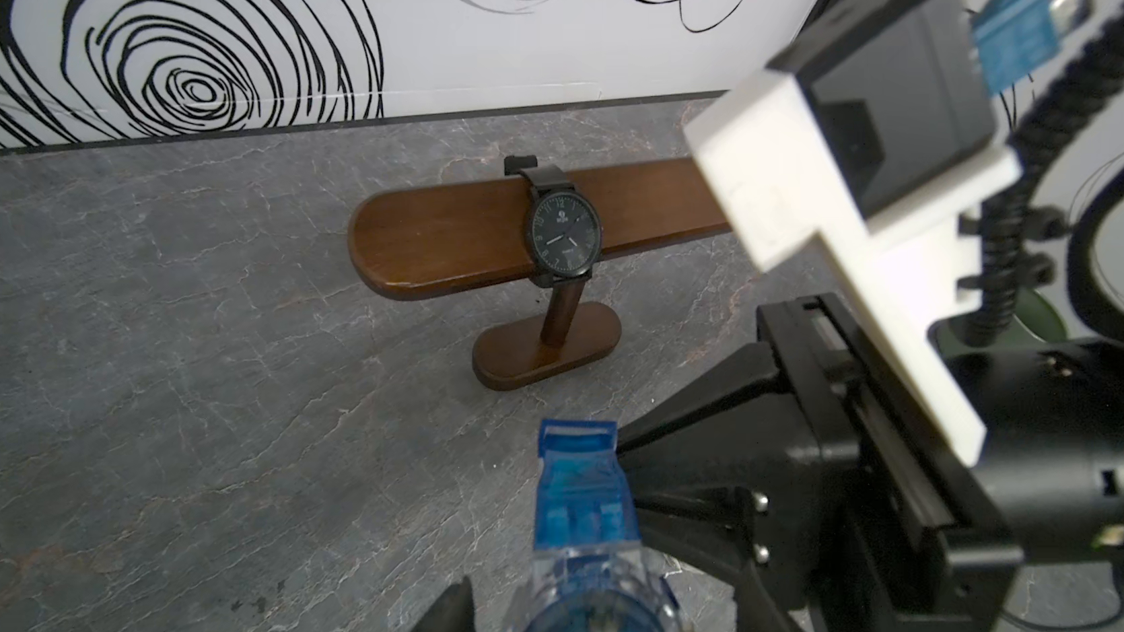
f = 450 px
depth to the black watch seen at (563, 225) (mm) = 227
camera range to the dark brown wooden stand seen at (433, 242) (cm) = 20.6
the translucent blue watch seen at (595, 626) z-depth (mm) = 87
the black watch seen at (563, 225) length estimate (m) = 0.057
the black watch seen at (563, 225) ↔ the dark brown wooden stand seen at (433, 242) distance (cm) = 6.2
